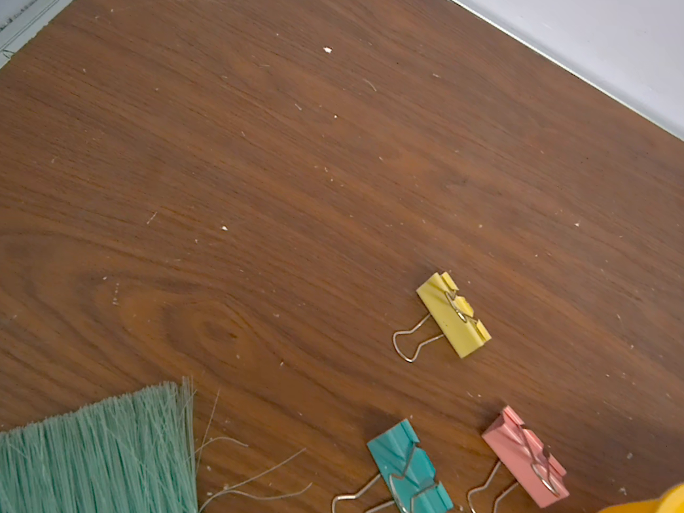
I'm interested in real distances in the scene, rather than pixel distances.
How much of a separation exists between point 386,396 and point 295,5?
317 mm

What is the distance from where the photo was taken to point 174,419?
21.5 centimetres

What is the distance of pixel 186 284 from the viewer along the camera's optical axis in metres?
0.26

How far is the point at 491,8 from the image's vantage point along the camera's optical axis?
0.45 metres

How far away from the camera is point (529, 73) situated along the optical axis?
442 mm

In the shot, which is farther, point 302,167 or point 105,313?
point 302,167

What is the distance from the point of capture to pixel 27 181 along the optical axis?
0.26m

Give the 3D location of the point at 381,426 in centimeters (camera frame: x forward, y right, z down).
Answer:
(24.8, 2.3, 9.3)

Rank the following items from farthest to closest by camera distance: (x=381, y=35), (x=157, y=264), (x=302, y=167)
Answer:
1. (x=381, y=35)
2. (x=302, y=167)
3. (x=157, y=264)

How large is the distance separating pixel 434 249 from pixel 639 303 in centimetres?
17.8

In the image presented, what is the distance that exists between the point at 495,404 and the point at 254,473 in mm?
154

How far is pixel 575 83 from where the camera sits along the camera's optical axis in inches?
17.81

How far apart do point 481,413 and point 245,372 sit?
0.15 metres

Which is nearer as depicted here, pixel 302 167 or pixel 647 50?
pixel 302 167

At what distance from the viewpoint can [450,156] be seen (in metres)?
0.36

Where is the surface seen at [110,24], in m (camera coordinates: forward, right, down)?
(0.335, -0.167, -0.154)

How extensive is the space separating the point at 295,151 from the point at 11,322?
0.645 ft

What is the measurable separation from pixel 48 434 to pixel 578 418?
1.019ft

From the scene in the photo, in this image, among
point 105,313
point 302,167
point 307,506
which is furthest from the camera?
point 302,167

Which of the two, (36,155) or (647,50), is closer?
(36,155)

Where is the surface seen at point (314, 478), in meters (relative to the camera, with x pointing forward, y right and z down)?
(0.226, -0.015, 0.112)

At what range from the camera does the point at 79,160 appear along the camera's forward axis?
0.28 m

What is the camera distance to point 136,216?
270mm
